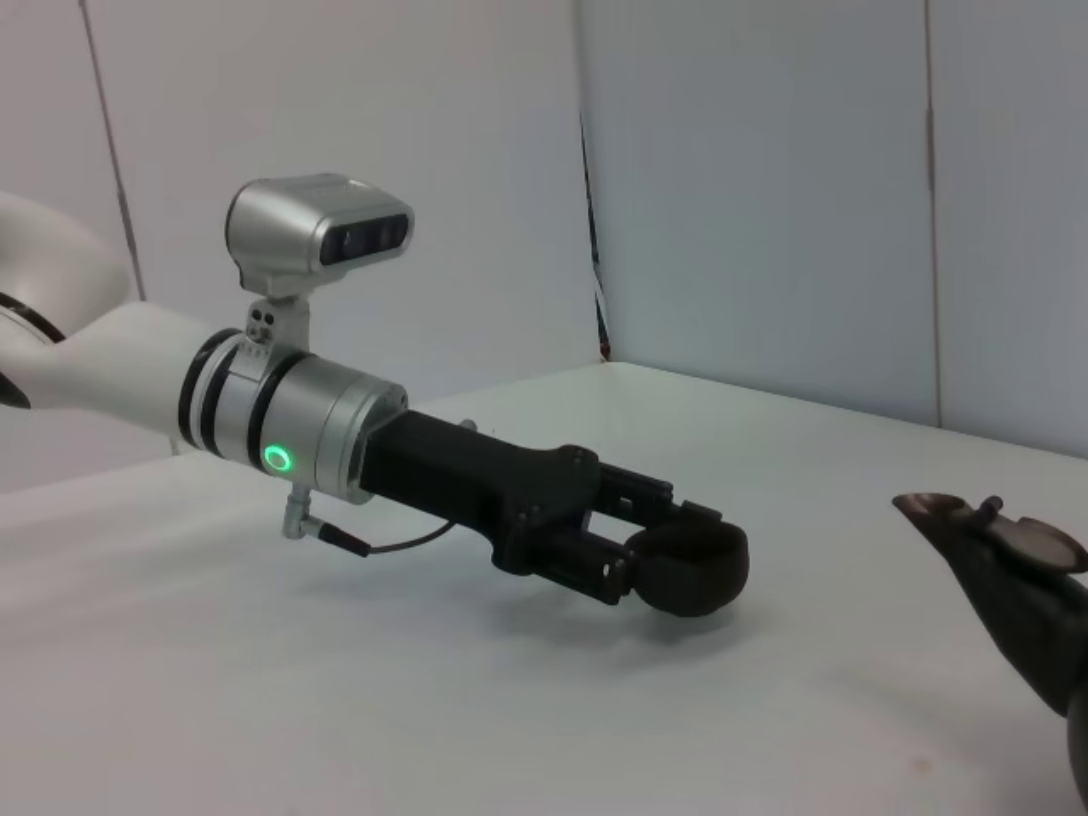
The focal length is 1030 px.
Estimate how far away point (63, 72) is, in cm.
72.5
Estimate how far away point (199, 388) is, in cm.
43.4
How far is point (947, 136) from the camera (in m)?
0.627
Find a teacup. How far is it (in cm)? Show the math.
Location: (689, 568)
Edge pixels: (639, 595), (743, 530)
Apparent size = sqrt((743 - 639)^2 + (595 - 530)^2) = 123 px
Real size ≈ 5.3 cm
Distance from the camera = focal length * real size / apparent size = 1030 * 5.3 / 123 = 44.4 cm
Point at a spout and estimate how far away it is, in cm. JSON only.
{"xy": [1003, 568], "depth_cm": 29.4}
